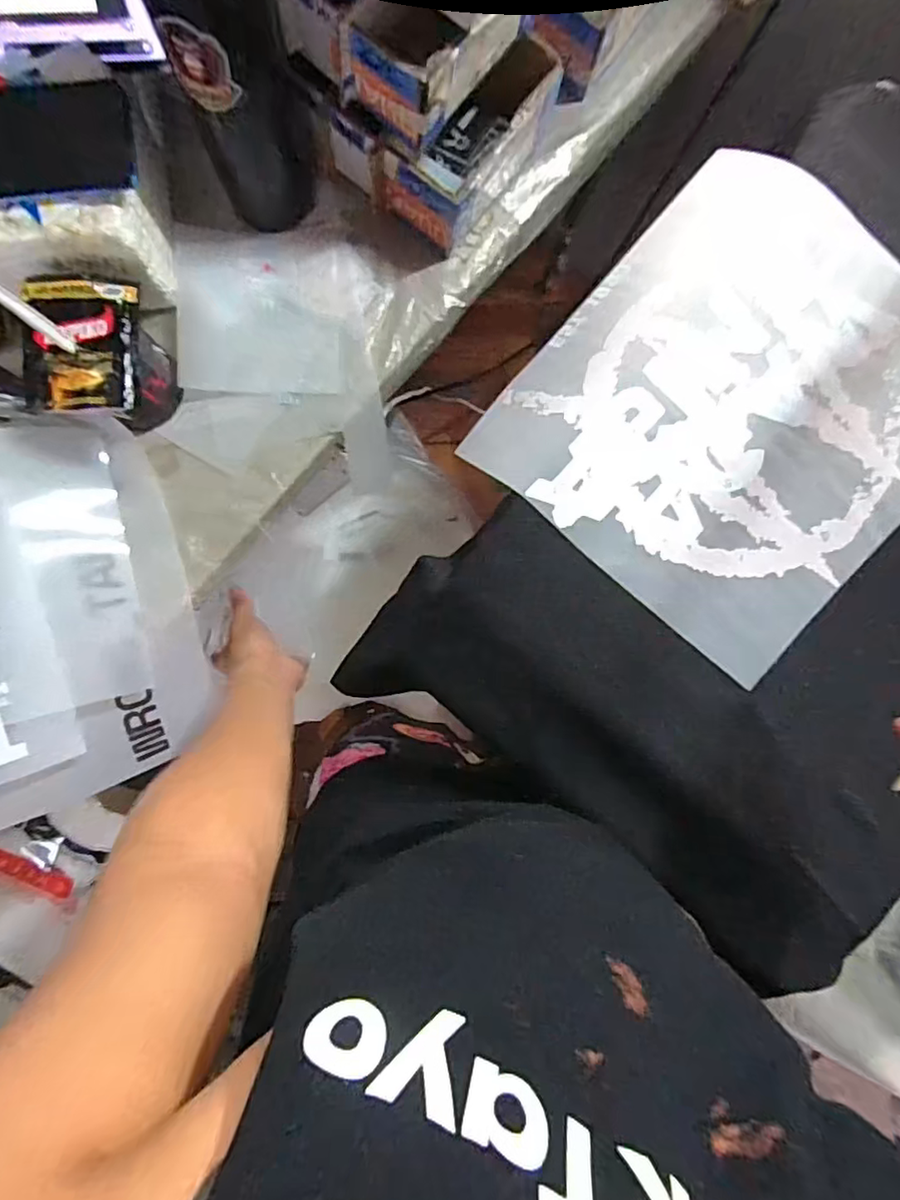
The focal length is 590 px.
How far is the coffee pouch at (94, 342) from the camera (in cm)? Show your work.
Edges: (78, 277), (78, 411)
Actual span ≈ 10.3 cm
Span in pixels = 411 - 277 = 134 px
Distance = focal length · actual span / span in pixels = 590 · 10.3 / 134 = 45.4 cm
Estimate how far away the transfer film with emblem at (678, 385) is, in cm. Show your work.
Edges: (885, 249), (602, 570)
Actual span ≈ 33.1 cm
Span in pixels = √((885 - 602)² + (570 - 249)²) = 428 px
Distance = focal length · actual span / span in pixels = 590 · 33.1 / 428 = 45.6 cm
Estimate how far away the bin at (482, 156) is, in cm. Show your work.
Edges: (545, 45), (402, 220)
Actual span ≈ 20.5 cm
Span in pixels = √((545 - 402)² + (220 - 45)²) = 226 px
Distance = focal length · actual span / span in pixels = 590 · 20.5 / 226 = 53.5 cm
